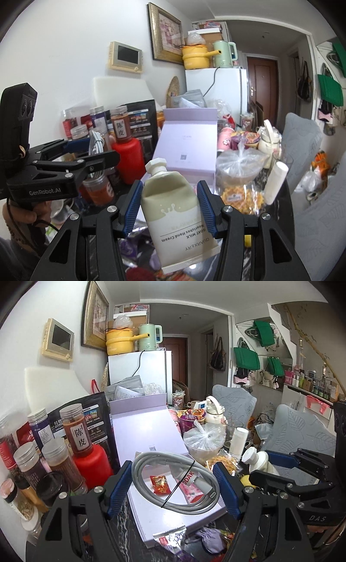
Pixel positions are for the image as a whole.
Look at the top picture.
How far is the cream hand cream tube near (x=177, y=214) from me, looking through this camera? No need to be exact.
Answer:
0.10 m
Estimate depth: the point at (x=144, y=48). No need to be exact.
Answer:
0.65 m
Which is closer to the camera if you compare the point at (x=194, y=196) and the point at (x=83, y=77)?
Answer:
the point at (x=194, y=196)
What's the z-distance of the point at (x=153, y=222) from the camera? No need to be exact.
Answer:
0.09 m
Calculate the distance from the point at (x=149, y=141) to the point at (x=144, y=48). No need to be exact.
Answer:
0.62 m
Let me know the depth of the point at (x=266, y=147). No need to be exact.
Answer:
0.41 m
